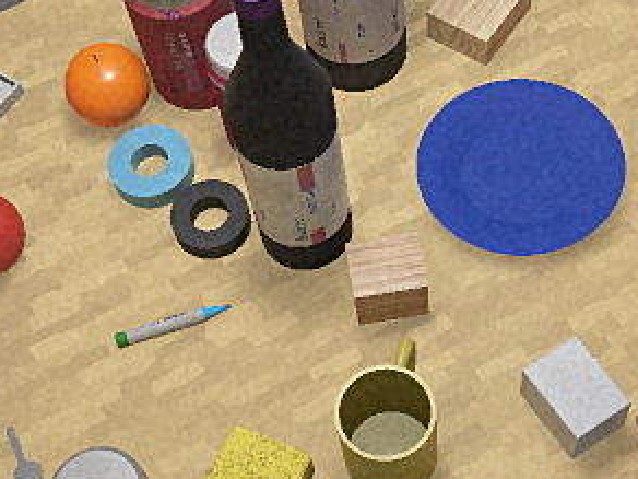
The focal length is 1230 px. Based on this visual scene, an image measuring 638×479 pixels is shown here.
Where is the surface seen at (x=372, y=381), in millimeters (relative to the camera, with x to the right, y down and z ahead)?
(38, 100, 864)

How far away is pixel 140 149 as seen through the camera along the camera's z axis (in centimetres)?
104.4

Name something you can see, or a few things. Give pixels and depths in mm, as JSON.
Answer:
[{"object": "plate", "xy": [521, 167], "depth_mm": 1012}]

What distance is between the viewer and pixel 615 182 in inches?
38.67

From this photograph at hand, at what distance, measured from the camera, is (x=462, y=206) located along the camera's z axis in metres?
0.993

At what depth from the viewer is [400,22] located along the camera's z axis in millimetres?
1029

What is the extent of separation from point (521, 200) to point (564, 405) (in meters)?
0.200

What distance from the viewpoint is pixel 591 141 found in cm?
100.9

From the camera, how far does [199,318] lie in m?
0.966

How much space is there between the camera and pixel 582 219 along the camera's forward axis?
3.189ft

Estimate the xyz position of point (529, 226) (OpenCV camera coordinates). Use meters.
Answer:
(0.169, -0.010, 0.982)

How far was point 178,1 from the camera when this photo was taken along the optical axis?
95.2 cm
